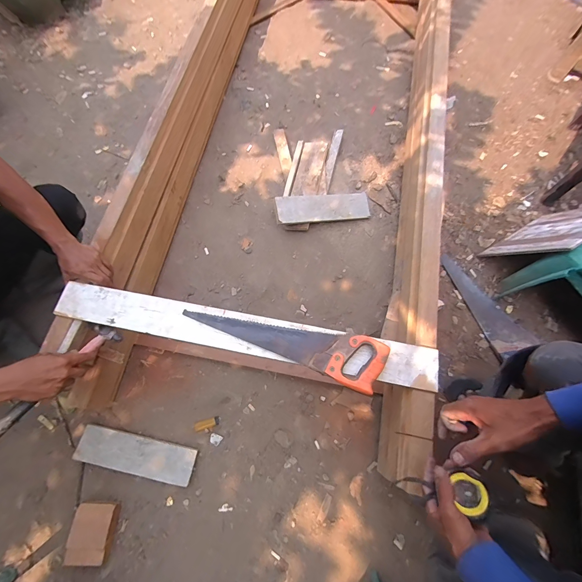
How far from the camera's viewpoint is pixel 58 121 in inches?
48.49

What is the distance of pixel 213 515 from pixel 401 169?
1256 mm

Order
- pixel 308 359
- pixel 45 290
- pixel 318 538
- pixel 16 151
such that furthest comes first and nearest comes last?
1. pixel 16 151
2. pixel 45 290
3. pixel 318 538
4. pixel 308 359

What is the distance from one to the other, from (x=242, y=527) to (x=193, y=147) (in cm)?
120.8

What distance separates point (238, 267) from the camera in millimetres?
1062

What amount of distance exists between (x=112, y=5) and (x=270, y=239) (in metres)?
1.37

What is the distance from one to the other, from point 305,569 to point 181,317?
0.71m

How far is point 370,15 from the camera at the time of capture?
1320 mm

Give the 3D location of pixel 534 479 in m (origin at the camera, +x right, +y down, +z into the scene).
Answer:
(0.624, 0.485, 0.783)

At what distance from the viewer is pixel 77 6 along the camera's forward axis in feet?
4.48

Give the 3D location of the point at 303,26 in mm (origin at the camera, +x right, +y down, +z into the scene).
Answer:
(55, -1212, 1394)

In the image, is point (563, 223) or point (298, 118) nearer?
point (563, 223)

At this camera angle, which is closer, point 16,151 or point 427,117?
point 427,117

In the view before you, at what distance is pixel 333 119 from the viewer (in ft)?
3.94

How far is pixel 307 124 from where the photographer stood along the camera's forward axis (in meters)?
1.21

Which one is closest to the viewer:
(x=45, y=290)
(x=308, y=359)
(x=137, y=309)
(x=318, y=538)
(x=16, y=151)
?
(x=308, y=359)

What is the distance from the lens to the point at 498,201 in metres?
1.05

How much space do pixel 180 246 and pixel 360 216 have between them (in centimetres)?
65.3

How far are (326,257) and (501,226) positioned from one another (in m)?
0.59

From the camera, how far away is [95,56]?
1.31 metres

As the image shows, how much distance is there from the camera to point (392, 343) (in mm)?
664

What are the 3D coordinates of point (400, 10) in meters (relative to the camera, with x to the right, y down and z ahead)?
(0.464, -1.191, 1.290)
